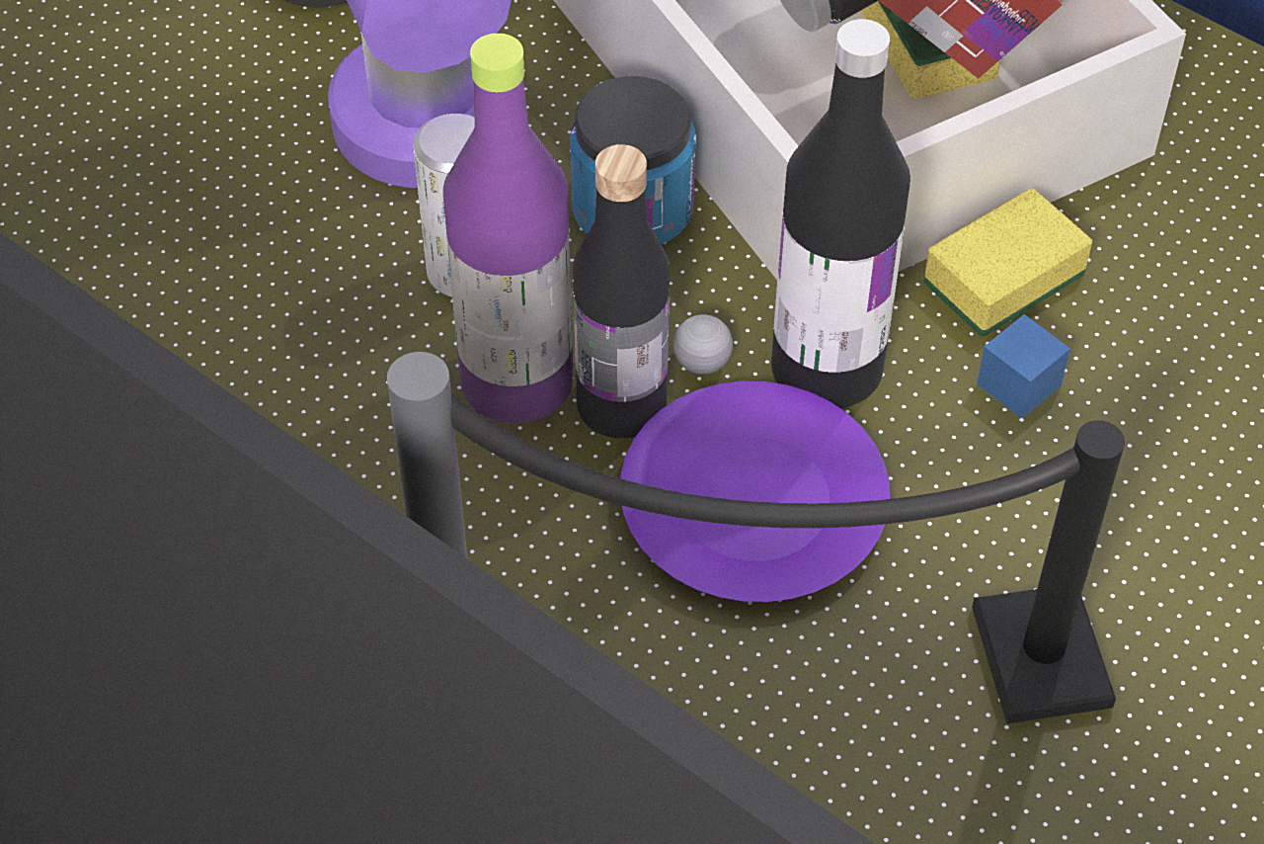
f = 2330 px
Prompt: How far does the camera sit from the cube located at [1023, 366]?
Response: 1.5 m

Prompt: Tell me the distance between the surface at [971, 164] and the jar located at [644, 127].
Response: 0.2 m

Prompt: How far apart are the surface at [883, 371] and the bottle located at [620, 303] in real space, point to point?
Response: 0.2 m

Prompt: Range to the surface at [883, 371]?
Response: 1.6 m

